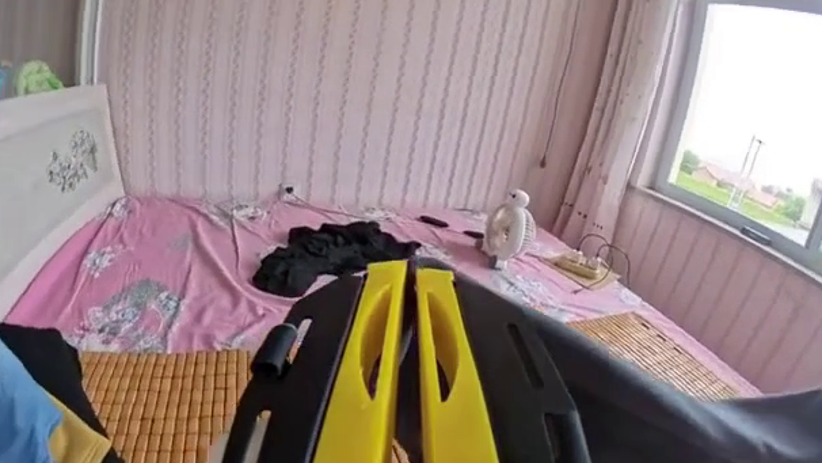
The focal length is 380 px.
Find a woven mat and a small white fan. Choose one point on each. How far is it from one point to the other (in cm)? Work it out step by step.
Woven mat: pixel (170, 399), depth ≈ 74.5 cm
Small white fan: pixel (509, 230), depth ≈ 167.3 cm
Gap across the image ≈ 108.8 cm
Depth gap = 167.3 - 74.5 = 92.8 cm
Straight-line distance = √(gap across the image² + depth gap²) = √(108.8² + 92.8²) = 143.0 cm
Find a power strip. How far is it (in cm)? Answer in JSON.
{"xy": [582, 264], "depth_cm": 183.0}
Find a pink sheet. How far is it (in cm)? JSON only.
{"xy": [156, 258], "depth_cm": 126.9}
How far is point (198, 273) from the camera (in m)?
1.243
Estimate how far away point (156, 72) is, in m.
1.528
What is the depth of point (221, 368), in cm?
87.6
